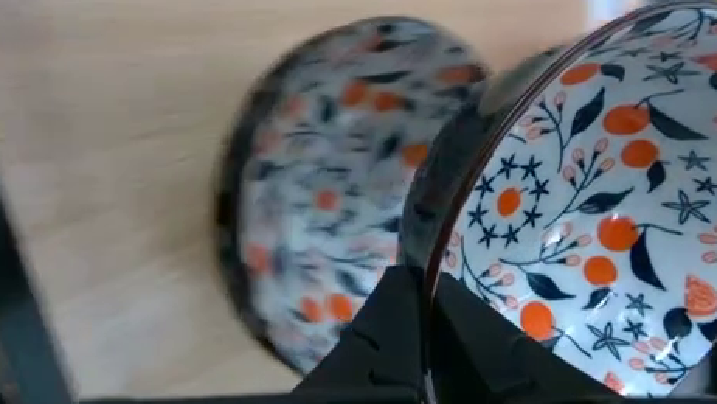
The distance from the spot at pixel (112, 193) to the floral mini bowl at (626, 187) is 7 inches.
Along the camera's viewing axis, the spot at pixel (396, 280) is 4 inches out.
The distance from the camera to the spot at pixel (112, 193) exceeds that to the floral mini bowl at (626, 187) by 1 inch.
